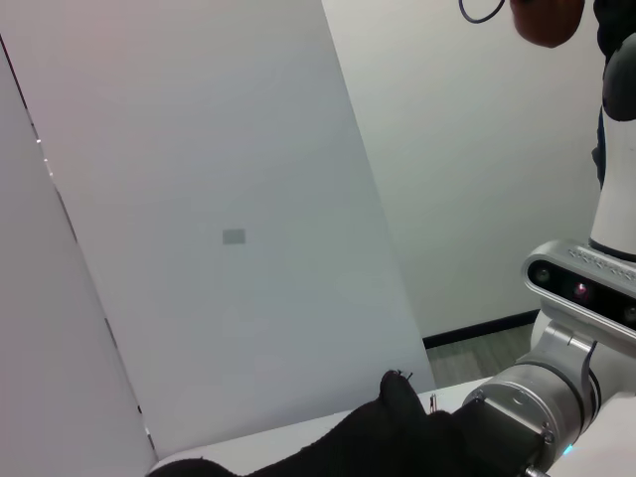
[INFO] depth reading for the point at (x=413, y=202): 2.59 m
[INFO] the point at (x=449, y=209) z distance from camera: 2.60 m
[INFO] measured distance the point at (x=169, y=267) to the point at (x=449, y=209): 1.95 m
